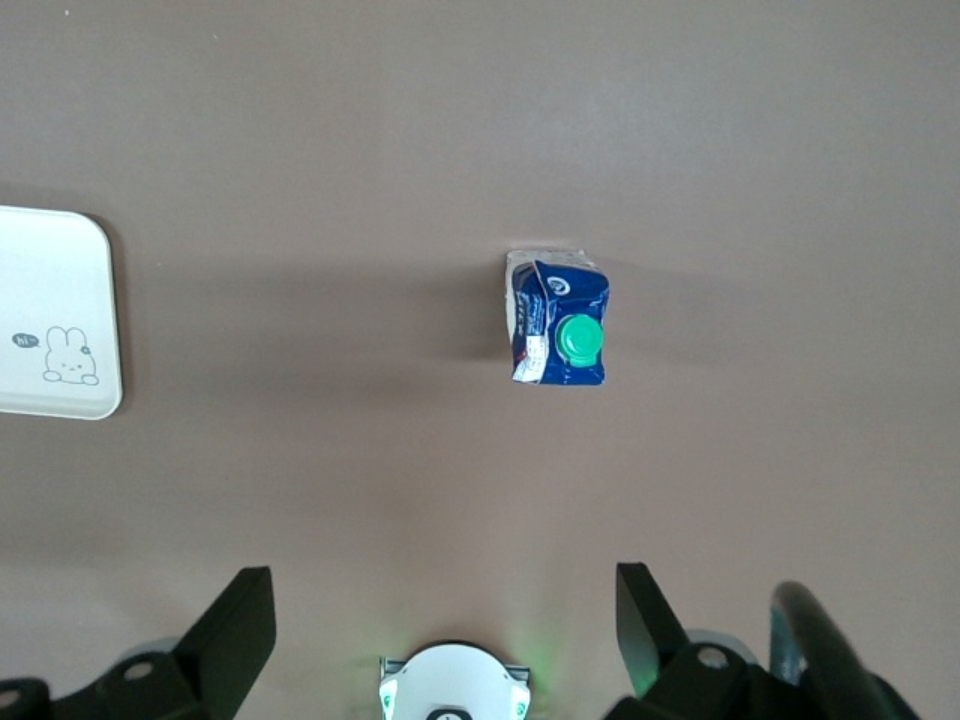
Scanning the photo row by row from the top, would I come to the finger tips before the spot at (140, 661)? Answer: Yes.
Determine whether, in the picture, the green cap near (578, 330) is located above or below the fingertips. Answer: The green cap near (578, 330) appears above the fingertips in the picture.
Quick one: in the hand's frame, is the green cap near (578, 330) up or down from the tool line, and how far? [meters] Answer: The gripper should go 0.054 meters up.
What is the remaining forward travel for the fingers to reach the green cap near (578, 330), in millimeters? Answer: Approx. 240 millimeters.
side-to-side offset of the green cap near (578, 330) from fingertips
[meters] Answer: Should be 0.078 meters right.
